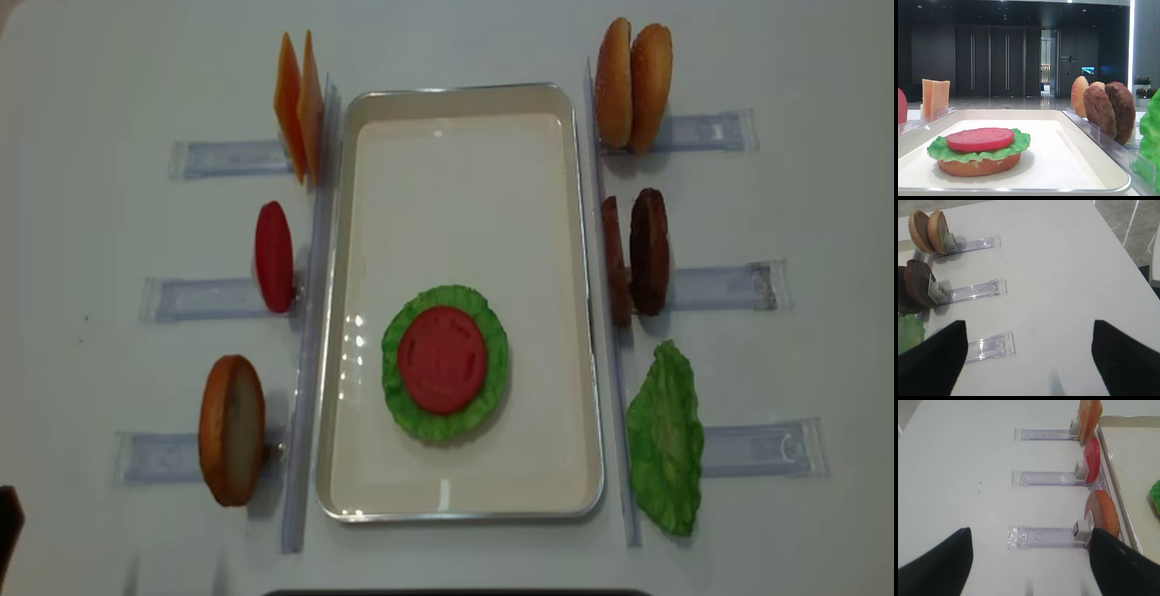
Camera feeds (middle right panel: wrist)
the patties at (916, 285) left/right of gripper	left
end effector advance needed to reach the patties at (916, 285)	210 millimetres
